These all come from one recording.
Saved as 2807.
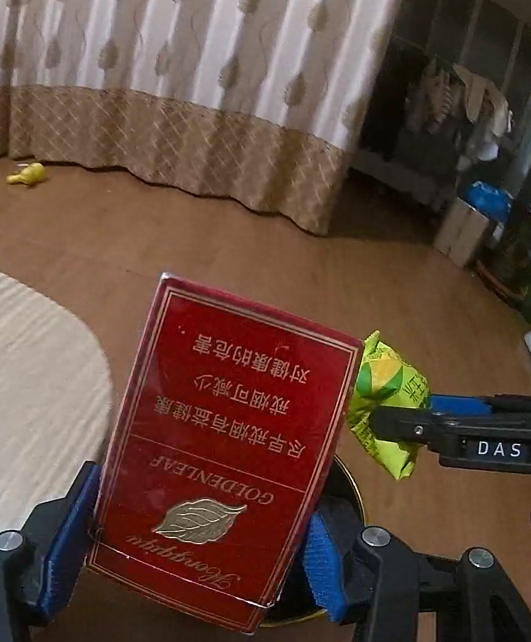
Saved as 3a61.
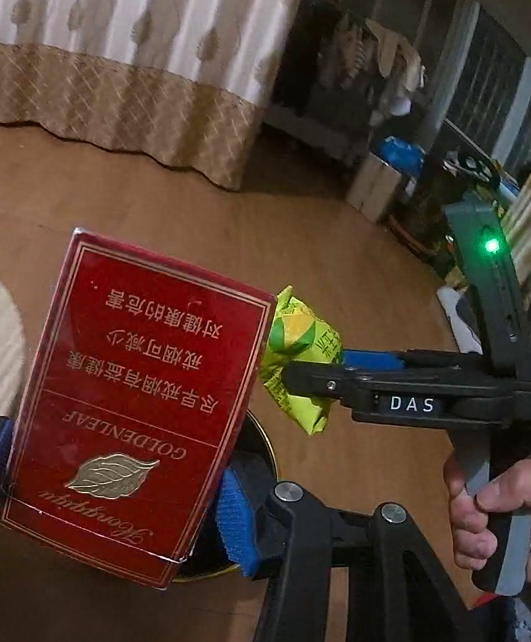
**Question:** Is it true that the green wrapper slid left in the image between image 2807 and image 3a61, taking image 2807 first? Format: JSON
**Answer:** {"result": "yes"}

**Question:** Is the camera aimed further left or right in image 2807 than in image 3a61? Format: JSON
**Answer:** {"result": "left"}

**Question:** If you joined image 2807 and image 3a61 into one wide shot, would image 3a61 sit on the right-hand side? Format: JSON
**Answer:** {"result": "yes"}

